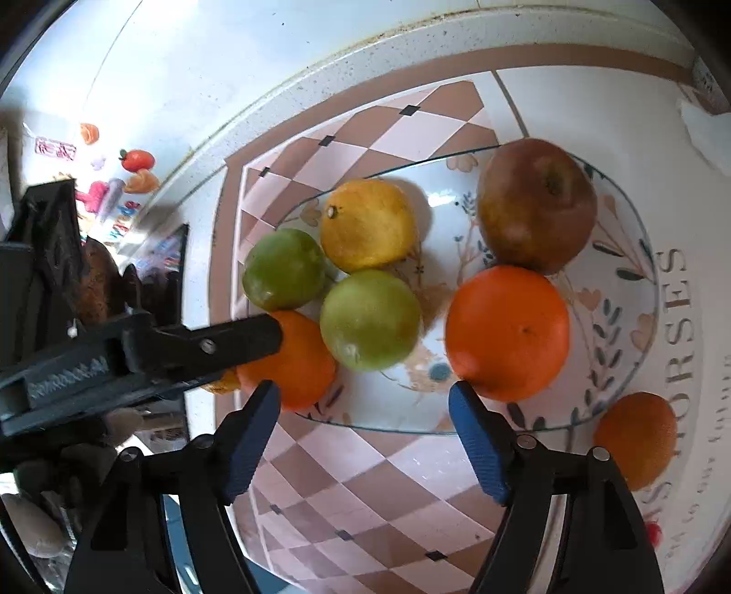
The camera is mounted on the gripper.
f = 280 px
**Question:** How far back from the lens is the lemon at x=369, y=225? Use cm. Tell me briefly.
**Answer:** Estimated at 13.7cm.

**Question:** Width of the lemon at x=369, y=225 please. Use cm. Tell me briefly.
**Answer:** Roughly 5.1cm.

**Question:** So how far is the brown fruit at x=537, y=201 from the orange at x=506, y=335? Use cm. Tell me briefly.
**Answer:** ~5.7cm

